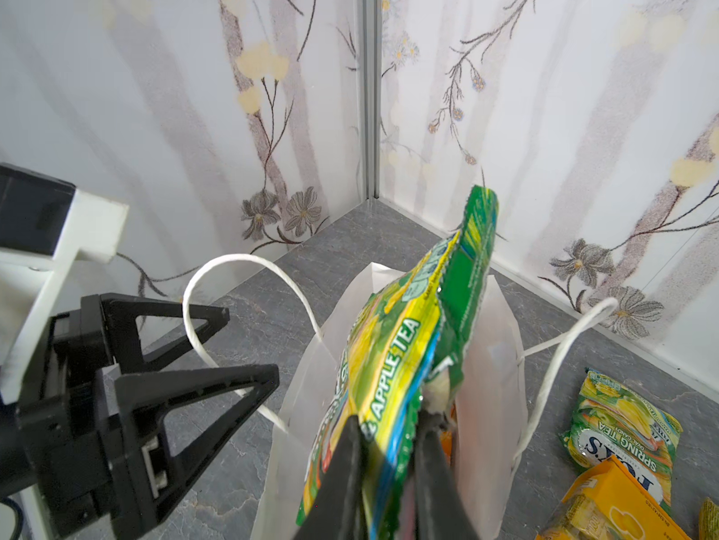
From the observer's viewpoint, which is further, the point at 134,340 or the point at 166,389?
the point at 134,340

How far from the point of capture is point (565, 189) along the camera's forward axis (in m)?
0.48

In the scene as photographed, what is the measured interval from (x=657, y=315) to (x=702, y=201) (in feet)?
0.64

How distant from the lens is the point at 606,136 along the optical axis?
1.334 ft

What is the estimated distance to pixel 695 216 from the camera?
1.240 feet

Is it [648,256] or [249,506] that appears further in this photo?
[648,256]

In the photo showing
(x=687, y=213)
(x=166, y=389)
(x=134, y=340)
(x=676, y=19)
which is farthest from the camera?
(x=687, y=213)

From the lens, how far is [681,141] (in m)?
0.35

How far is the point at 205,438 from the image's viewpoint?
0.17 m

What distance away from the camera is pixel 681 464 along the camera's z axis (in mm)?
386

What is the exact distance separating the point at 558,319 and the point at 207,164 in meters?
0.66

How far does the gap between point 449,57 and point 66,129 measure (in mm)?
544

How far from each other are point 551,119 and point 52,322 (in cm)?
59.6

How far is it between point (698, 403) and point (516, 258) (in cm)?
34.4

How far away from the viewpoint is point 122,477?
0.463ft

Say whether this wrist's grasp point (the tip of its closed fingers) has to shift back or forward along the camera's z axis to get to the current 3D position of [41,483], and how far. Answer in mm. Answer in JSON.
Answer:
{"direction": "forward", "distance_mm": 44}

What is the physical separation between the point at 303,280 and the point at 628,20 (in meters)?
0.60

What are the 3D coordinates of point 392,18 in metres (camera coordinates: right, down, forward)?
(0.062, -0.430, 0.539)

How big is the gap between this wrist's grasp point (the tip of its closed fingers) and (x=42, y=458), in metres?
0.14

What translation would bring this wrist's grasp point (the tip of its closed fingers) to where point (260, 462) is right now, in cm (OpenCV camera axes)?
(-13.6, 19.0, 33.1)

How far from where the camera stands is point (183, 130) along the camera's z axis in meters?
0.46

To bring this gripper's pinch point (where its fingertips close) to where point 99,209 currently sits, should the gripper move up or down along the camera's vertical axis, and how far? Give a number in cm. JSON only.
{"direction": "up", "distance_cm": 7.4}

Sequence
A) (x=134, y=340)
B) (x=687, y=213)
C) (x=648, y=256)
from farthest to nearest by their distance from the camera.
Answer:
(x=648, y=256) → (x=687, y=213) → (x=134, y=340)

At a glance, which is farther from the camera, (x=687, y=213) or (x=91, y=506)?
(x=687, y=213)

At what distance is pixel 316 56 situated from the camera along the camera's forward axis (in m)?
0.54

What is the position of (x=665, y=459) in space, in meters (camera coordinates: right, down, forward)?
(0.399, 0.231, 0.368)

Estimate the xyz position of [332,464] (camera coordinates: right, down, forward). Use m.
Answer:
(-0.006, 0.045, 0.078)
